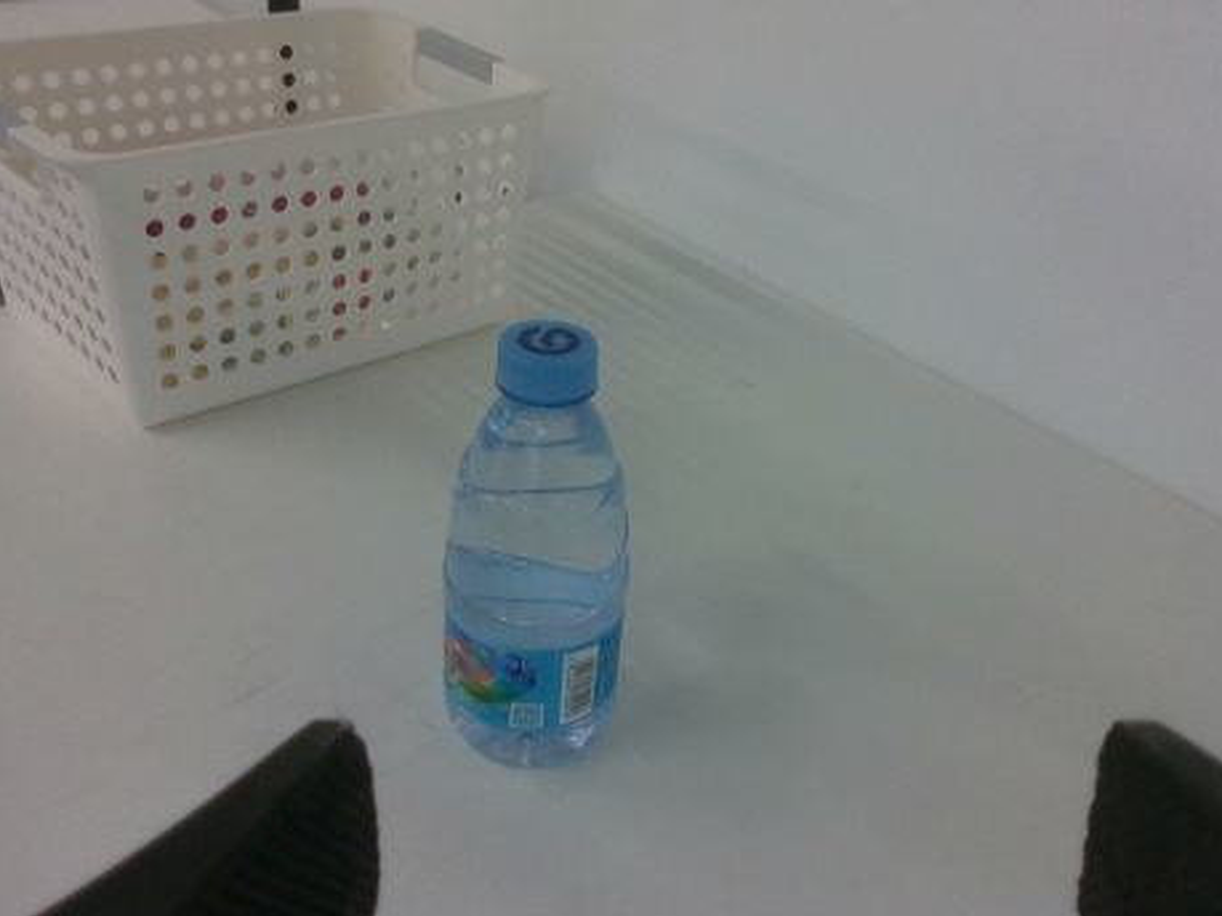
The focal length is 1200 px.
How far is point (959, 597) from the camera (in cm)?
56.5
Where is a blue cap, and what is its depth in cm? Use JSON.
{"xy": [549, 350], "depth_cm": 36.5}
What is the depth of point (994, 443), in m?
0.69
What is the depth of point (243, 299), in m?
0.59
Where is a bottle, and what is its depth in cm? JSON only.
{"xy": [536, 536], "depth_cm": 38.0}
